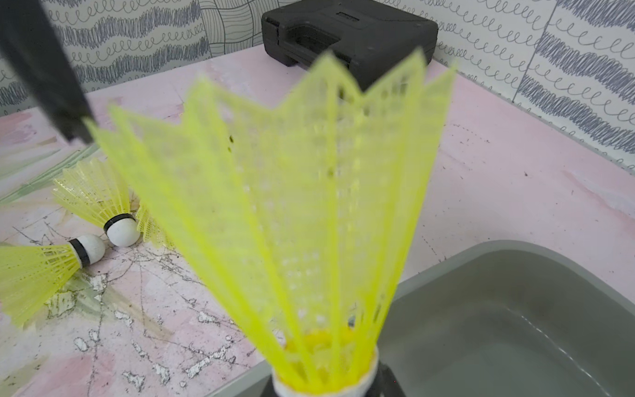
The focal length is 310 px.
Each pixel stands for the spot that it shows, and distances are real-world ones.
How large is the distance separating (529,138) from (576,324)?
0.260m

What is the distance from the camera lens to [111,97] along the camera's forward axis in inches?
19.29

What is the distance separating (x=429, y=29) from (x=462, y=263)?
15.34 inches

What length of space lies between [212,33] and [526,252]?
1.960ft

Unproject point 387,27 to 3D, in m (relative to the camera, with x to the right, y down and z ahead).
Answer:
(0.106, -0.240, 0.472)

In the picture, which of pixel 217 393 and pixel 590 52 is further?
pixel 590 52

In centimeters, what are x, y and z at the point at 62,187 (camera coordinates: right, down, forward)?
(-23.3, -0.9, 29.3)

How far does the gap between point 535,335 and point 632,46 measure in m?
0.337

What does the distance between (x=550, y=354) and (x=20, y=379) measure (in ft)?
1.293

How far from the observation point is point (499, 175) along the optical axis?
14.06 inches

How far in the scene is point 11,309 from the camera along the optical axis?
9.42 inches

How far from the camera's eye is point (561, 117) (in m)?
0.430

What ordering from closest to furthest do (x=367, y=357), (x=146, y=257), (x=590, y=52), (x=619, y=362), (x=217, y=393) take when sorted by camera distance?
(x=367, y=357)
(x=217, y=393)
(x=619, y=362)
(x=146, y=257)
(x=590, y=52)

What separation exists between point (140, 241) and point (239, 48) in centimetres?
44.9

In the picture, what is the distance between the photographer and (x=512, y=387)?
213 mm

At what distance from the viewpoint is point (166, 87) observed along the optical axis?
0.503 metres

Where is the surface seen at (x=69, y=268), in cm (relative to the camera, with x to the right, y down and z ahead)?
(-21.6, 5.8, 27.7)

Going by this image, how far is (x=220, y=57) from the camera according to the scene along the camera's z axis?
56.6cm

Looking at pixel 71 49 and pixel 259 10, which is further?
pixel 259 10

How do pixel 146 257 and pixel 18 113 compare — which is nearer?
pixel 146 257

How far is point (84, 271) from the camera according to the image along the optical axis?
0.958 feet

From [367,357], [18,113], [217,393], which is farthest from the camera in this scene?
[18,113]

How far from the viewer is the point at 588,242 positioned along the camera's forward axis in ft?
0.964
